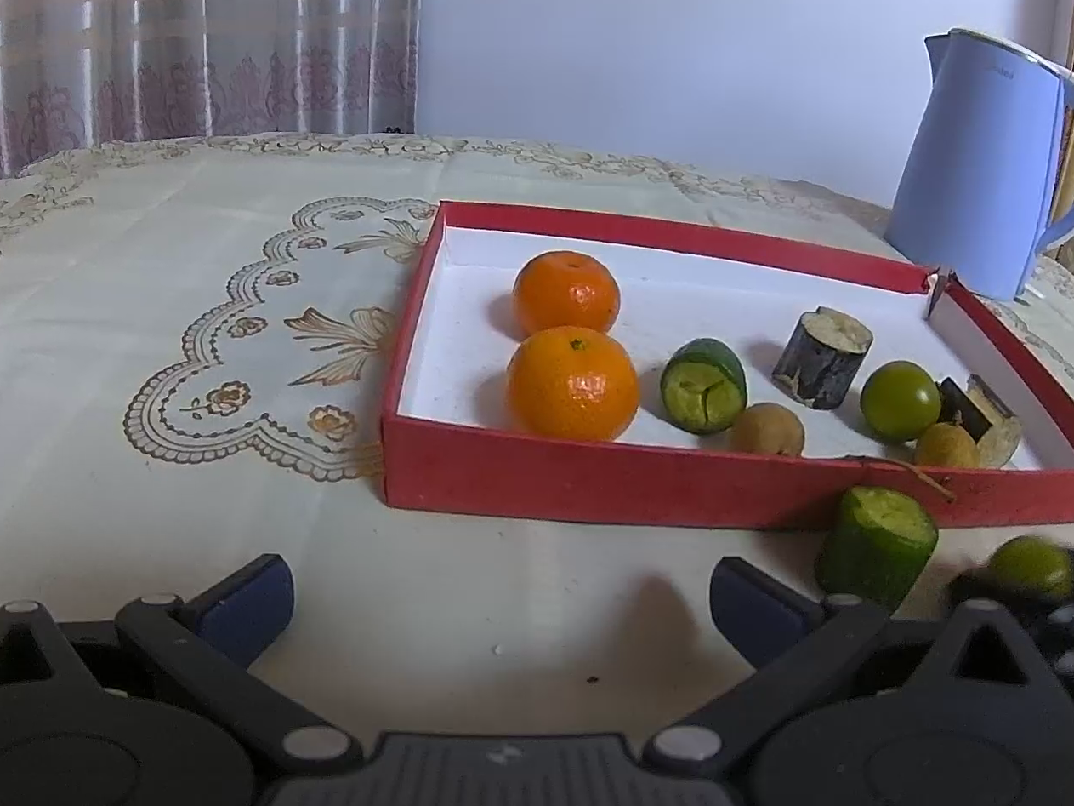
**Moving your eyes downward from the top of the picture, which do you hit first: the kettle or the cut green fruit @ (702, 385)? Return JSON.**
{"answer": "the kettle"}

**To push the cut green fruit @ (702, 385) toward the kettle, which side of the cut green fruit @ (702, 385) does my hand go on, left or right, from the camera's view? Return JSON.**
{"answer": "left"}

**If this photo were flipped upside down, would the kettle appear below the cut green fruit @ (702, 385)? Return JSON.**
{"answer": "yes"}

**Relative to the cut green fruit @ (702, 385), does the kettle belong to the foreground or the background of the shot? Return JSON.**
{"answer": "the background"}

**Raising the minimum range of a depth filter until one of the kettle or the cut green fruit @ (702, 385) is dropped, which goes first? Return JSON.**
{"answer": "the cut green fruit"}

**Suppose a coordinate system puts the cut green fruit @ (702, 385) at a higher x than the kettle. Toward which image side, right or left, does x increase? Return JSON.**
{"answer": "left"}

